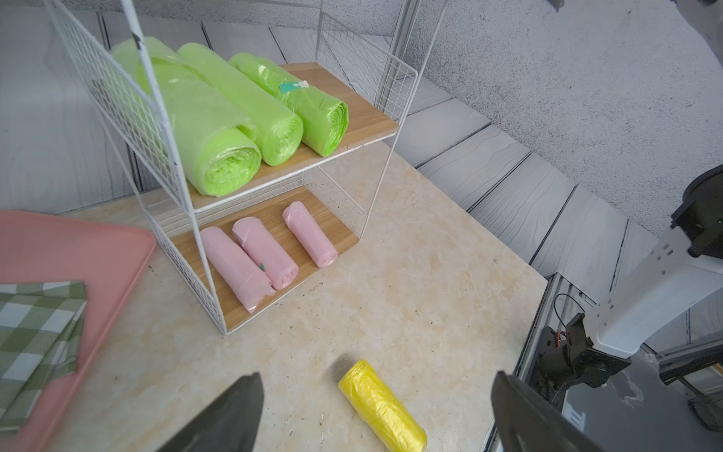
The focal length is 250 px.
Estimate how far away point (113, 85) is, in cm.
19.1
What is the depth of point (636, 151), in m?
0.528
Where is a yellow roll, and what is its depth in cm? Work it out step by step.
Pixel: (380, 408)
Opposite edges: (369, 424), (398, 399)
Size in pixels = sqrt((398 - 369)**2 + (424 - 399)**2) = 38 px
True size ~ 4.9 cm
Distance = focal length * true size / size in pixels = 250 * 4.9 / 38 = 32.2 cm
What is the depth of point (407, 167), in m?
0.801
